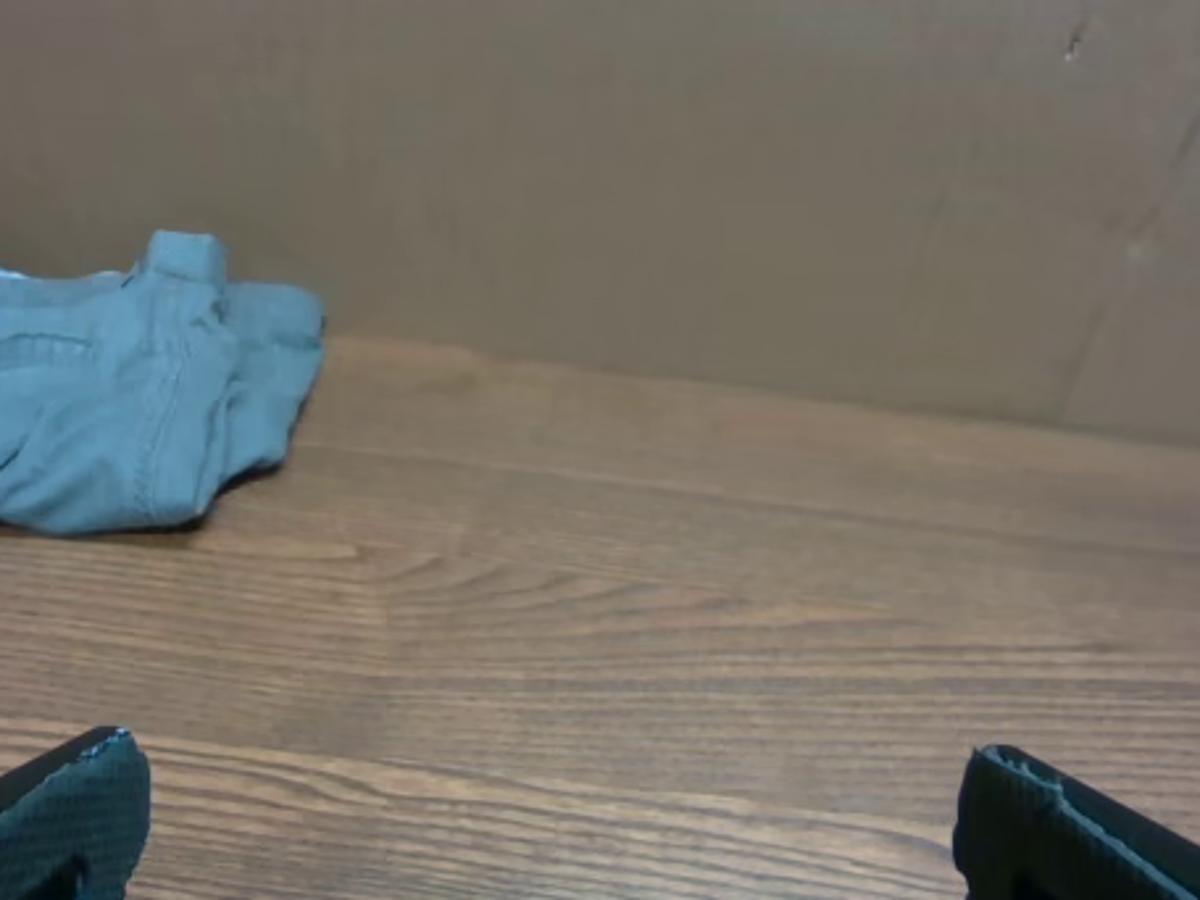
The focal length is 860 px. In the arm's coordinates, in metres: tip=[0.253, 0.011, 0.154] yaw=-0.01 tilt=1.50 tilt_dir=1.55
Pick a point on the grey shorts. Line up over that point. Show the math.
Grey shorts: at (56, 406)
Going straight down, the gripper lands: below the picture
Error right in the picture ≈ -0.225 m
Error up in the picture ≈ 0.304 m
Picture right, in the arm's axes = (cos(yaw), sin(yaw)) = (cos(-0.01), sin(-0.01)) = (1.000, -0.010)
Picture up, in the arm's axes = (-sin(yaw), cos(yaw)) = (0.010, 1.000)
Move = error right × picture right + error up × picture up = -0.225 × (1.000, -0.010) + 0.304 × (0.010, 1.000) = (-0.222, 0.306) m
Goal = tip + move = (0.253, 0.011) + (-0.222, 0.306) = (0.031, 0.317) m
Length of the move = √((-0.222)² + 0.306²) = 0.378 m
Already lined up (within 0.02 m)? 0.378 ≥ 0.02, so no
